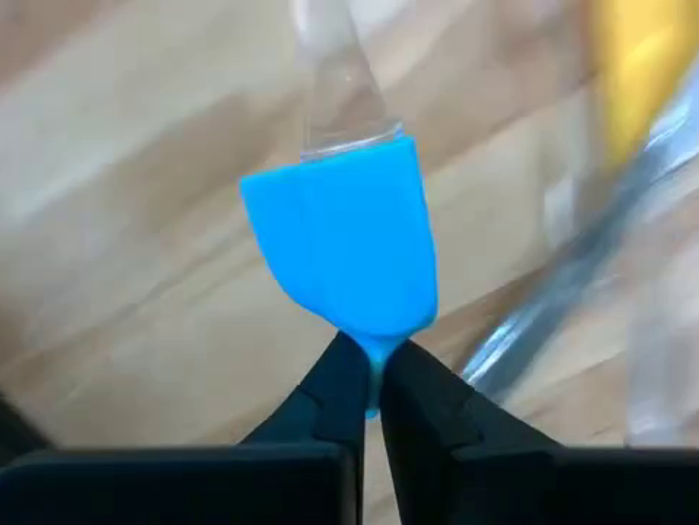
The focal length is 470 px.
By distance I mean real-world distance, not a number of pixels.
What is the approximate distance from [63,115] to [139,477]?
0.344ft

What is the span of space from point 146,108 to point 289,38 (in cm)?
3.8

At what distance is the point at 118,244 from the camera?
0.408ft

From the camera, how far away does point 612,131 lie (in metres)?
0.127

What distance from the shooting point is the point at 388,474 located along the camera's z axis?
0.574 ft

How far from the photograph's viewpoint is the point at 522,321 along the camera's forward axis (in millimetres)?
146

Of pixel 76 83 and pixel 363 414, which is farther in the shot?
pixel 76 83

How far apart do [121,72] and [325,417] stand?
9.3 centimetres

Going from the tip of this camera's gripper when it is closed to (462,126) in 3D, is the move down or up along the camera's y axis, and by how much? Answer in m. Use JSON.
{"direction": "up", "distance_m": 0.055}

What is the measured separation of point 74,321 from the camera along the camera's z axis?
0.133m

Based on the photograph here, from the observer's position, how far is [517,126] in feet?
0.408

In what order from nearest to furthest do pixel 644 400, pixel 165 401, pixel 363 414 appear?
1. pixel 363 414
2. pixel 165 401
3. pixel 644 400

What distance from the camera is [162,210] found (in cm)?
12.2

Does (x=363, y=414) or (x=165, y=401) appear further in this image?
(x=165, y=401)

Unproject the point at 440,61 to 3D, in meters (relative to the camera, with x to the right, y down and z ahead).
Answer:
(0.022, -0.048, 0.115)

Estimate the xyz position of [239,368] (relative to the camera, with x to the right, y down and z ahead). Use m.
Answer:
(-0.035, 0.033, 0.146)

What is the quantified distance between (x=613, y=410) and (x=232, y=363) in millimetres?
137

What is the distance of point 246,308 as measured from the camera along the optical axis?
0.138 m

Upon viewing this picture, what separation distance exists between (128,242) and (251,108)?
0.161 ft

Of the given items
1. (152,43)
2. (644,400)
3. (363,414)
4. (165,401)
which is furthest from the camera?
(644,400)

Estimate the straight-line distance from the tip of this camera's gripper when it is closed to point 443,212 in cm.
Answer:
4.6

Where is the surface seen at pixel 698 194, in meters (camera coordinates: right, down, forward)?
(0.100, -0.020, 0.140)

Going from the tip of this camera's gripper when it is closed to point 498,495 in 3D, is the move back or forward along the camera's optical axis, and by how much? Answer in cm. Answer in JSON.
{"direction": "back", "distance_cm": 6.4}

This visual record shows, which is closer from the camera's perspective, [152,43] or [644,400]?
[152,43]

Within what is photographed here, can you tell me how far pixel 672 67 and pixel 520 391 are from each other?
0.344 feet

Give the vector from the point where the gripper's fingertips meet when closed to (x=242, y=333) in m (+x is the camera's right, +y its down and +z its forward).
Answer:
(-0.037, 0.001, 0.031)

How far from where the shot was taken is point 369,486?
175mm
